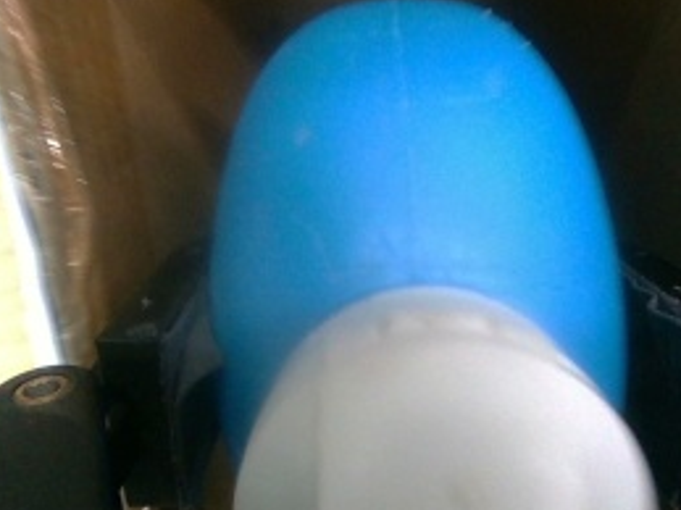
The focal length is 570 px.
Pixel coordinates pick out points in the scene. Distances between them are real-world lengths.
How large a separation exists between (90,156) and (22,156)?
0.42 inches

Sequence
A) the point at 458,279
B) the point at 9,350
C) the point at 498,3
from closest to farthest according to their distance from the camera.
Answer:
the point at 458,279 < the point at 498,3 < the point at 9,350

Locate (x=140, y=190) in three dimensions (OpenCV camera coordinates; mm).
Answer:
(-32, -10, 92)

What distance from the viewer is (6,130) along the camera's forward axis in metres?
0.069

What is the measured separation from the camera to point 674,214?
81 millimetres

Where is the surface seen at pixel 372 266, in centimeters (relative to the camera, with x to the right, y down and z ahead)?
(0.4, 0.1, 7.2)

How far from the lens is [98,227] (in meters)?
0.080

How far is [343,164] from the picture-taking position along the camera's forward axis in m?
0.075

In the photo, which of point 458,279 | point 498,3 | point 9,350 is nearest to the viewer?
point 458,279

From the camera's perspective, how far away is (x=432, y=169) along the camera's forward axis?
2.89 inches

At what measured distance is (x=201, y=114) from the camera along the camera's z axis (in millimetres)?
123

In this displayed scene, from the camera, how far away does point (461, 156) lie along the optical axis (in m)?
0.074

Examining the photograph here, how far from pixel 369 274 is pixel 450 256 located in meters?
0.010

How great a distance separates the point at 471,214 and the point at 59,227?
53mm

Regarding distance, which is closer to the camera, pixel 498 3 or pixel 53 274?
pixel 53 274

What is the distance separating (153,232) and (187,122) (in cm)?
4.1

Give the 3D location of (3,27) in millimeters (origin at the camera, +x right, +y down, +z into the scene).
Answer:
(-39, -26, 66)

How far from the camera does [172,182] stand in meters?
0.091

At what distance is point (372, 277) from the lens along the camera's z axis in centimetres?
7.2

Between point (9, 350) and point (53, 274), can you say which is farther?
point (9, 350)

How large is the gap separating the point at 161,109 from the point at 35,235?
0.135 ft

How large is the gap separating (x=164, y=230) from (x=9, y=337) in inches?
8.95

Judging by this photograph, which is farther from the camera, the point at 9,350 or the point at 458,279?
the point at 9,350
